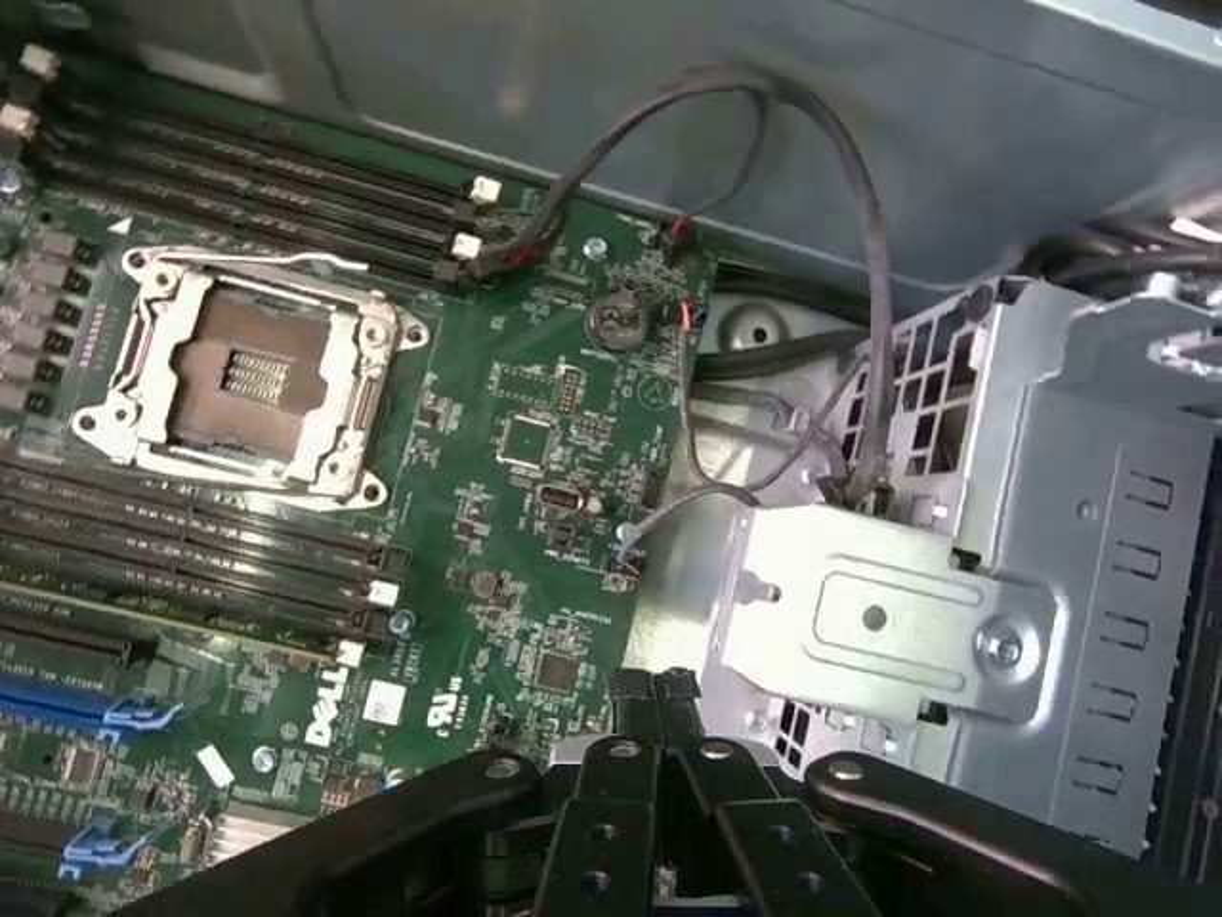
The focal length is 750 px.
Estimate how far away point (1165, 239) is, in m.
0.206
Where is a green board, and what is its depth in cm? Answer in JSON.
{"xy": [510, 405], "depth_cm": 26.1}
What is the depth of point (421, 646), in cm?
25.3
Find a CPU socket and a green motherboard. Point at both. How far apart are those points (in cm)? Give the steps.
CPU socket: at (249, 381), depth ≈ 24.9 cm
Green motherboard: at (319, 650), depth ≈ 24.7 cm
Offset in the image plane ≈ 9.2 cm
Depth offset = 24.9 - 24.7 = 0.2 cm
Total distance = √(offset in the image plane² + depth offset²) = √(9.2² + 0.2²) = 9.2 cm
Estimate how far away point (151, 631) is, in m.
0.243
